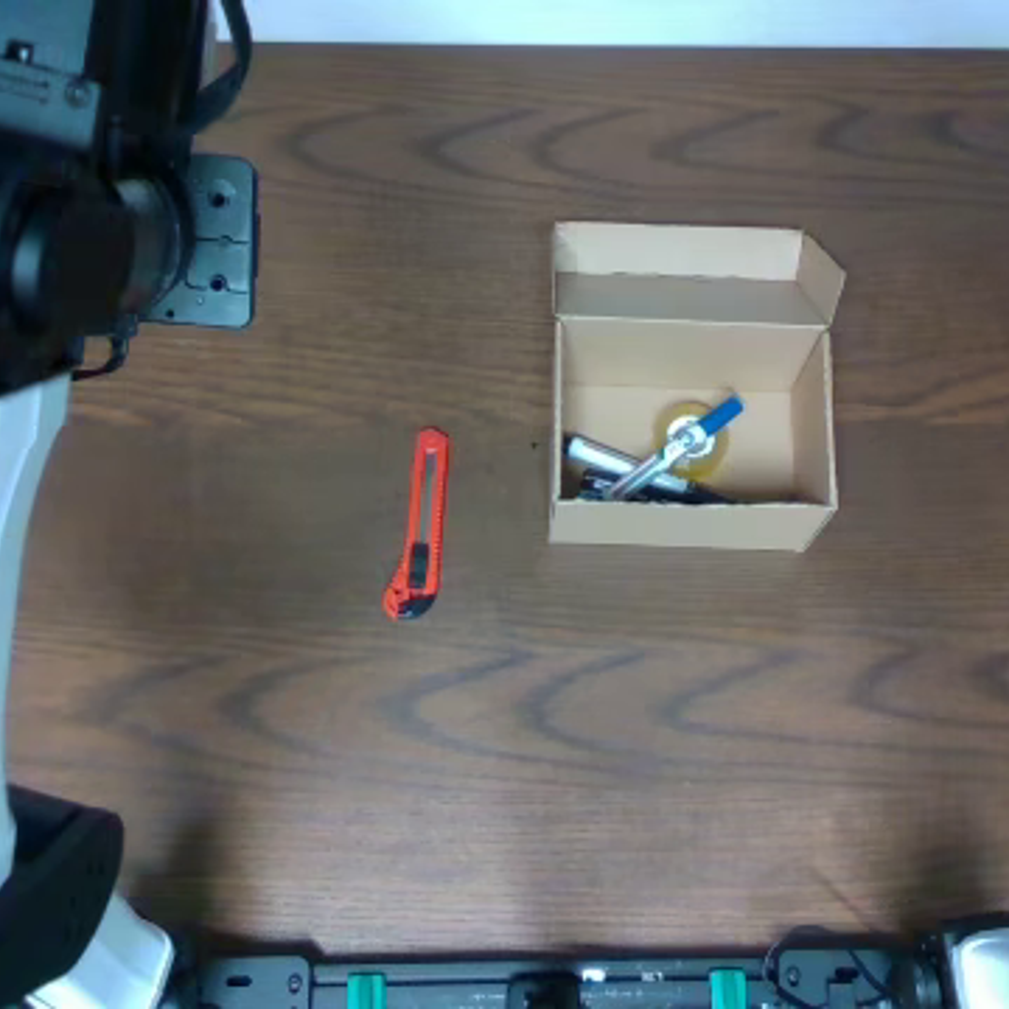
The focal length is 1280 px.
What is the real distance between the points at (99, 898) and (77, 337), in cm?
23.6
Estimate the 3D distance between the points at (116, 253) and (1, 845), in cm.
19.6
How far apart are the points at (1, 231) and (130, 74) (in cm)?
9.5
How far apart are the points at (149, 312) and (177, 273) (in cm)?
3.0
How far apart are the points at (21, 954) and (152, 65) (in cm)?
29.0
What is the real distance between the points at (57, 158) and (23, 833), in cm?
25.0
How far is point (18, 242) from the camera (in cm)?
32.0
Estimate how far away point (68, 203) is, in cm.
33.4
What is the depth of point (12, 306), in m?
0.326
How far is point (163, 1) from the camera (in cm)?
38.6
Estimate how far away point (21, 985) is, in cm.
43.2
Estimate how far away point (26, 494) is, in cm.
37.6
